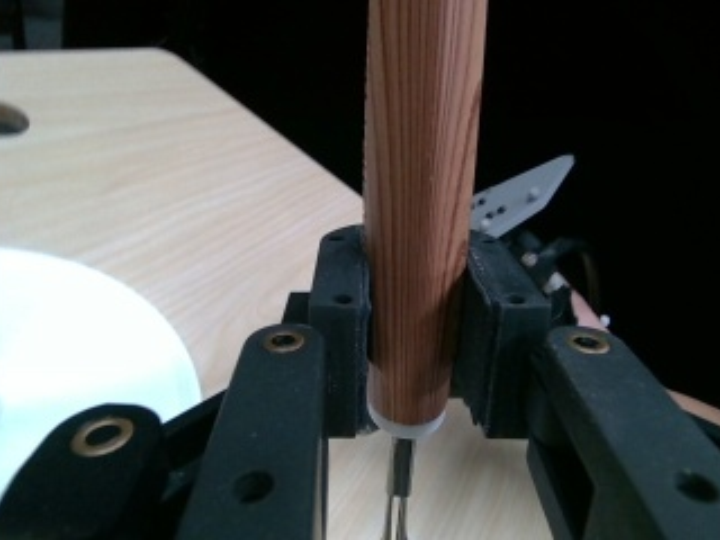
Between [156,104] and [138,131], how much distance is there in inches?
2.42

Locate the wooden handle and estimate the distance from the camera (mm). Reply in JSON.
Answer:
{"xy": [421, 203], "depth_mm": 88}

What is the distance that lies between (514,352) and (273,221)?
379 millimetres

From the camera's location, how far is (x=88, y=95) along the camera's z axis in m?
0.45

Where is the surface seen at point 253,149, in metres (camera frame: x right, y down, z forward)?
(-0.112, -0.126, 0.514)

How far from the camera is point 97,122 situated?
1.412 ft

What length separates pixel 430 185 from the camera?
0.284 feet

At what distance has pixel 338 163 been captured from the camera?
1.46 m

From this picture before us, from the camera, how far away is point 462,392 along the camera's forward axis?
0.10 meters

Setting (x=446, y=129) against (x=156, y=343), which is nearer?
(x=446, y=129)

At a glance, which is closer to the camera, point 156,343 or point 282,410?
point 282,410

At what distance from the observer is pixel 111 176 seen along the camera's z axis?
1.282ft

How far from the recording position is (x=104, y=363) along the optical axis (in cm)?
26.8

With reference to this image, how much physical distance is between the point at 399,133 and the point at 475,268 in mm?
30

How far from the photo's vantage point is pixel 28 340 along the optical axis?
0.847ft

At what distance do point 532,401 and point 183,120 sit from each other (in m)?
0.49

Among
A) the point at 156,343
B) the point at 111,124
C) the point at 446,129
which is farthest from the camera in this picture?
the point at 111,124

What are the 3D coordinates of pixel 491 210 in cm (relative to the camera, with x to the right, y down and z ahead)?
(6.9, -3.1, 25.2)
